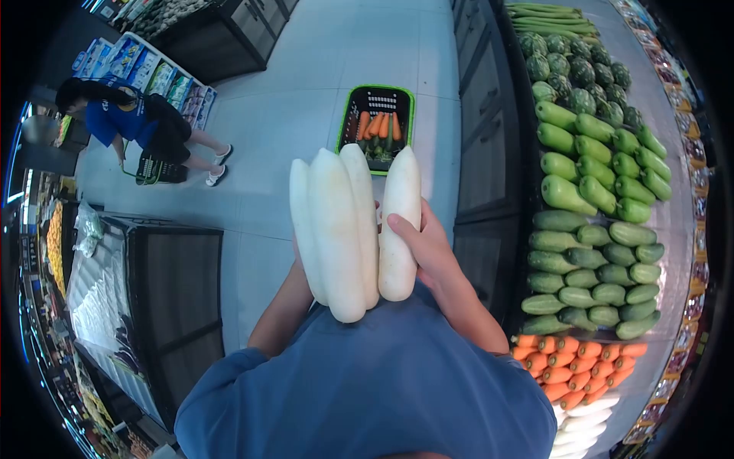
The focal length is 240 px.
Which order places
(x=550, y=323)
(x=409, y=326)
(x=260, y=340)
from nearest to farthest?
(x=409, y=326) < (x=260, y=340) < (x=550, y=323)

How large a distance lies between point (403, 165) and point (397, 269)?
0.491ft

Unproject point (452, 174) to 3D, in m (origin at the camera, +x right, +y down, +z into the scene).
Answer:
(0.577, -0.361, 1.468)

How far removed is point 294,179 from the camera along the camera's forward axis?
1.161 feet

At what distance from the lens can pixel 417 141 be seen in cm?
156.6

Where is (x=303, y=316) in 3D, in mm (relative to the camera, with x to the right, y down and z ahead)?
(-119, 166, 416)

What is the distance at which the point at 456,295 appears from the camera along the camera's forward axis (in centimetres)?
33.1

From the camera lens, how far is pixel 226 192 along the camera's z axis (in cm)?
169.6

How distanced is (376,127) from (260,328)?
1246 mm

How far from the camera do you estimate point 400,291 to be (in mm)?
342

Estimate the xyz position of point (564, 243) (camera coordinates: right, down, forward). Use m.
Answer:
(0.536, 0.038, 0.466)

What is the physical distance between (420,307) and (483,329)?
0.121 m

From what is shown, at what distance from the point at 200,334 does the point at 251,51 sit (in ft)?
8.245

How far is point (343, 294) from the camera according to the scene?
1.055 feet

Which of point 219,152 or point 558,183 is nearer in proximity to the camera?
point 558,183

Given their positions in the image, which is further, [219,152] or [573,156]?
[219,152]

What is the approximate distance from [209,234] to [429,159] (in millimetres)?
1752

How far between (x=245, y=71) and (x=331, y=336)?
2526mm

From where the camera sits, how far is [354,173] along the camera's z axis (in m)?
0.369

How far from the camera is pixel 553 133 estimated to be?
18.57 inches

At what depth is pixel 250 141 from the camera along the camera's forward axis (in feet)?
5.449

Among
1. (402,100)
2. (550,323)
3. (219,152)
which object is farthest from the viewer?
(219,152)
